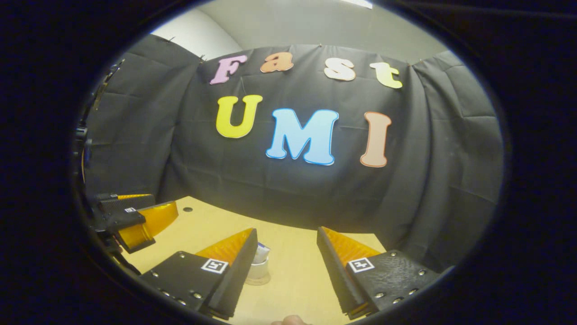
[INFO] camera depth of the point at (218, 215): 62.2 cm.
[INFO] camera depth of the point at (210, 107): 77.3 cm.
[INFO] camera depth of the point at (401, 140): 55.7 cm.
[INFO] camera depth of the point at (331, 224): 64.0 cm.
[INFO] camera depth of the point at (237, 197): 76.7 cm.
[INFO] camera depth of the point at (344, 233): 62.9 cm.
